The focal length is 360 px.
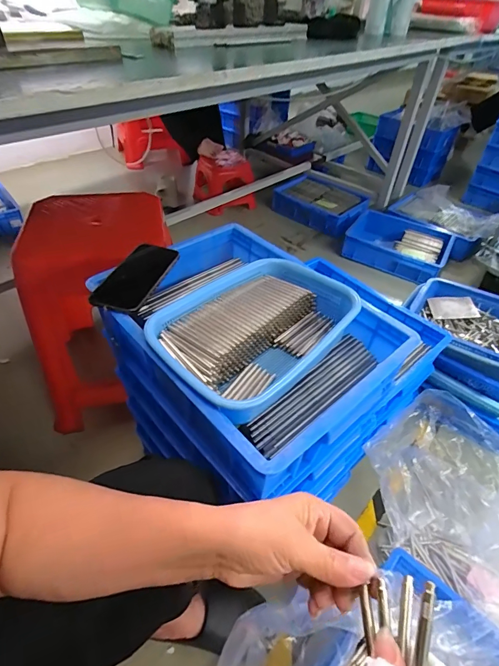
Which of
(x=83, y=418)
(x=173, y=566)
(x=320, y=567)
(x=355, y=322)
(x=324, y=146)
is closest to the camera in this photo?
(x=320, y=567)

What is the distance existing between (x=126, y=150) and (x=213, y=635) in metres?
2.267

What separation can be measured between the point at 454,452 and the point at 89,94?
40.80 inches

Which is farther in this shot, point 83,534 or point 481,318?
point 481,318

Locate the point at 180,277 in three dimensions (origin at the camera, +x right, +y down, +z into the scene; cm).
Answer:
(-12.6, -10.2, 66.2)

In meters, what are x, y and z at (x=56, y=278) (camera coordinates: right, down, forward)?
(-0.347, -0.099, 0.655)

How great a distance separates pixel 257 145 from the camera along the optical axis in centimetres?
205.9

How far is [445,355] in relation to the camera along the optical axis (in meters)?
0.877

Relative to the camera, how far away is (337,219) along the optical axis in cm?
167.8

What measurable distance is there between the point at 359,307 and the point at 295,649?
2.013ft

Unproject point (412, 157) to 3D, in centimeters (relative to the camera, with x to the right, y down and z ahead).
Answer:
(77.9, -83.8, 173.5)

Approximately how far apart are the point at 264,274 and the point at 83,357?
74.6 cm

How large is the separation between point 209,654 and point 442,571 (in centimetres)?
46.4

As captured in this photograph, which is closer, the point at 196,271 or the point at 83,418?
the point at 196,271

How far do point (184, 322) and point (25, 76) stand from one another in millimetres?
438

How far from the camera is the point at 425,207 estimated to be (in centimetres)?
176.9

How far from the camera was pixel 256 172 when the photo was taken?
2.217 meters

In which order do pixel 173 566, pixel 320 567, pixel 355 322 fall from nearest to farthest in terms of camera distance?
pixel 320 567 < pixel 173 566 < pixel 355 322

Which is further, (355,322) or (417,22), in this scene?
(417,22)

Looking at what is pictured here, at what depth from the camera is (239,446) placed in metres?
0.374

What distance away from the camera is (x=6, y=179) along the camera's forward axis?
1.920 m

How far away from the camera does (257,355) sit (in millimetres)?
544

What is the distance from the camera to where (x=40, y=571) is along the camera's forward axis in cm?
28.8
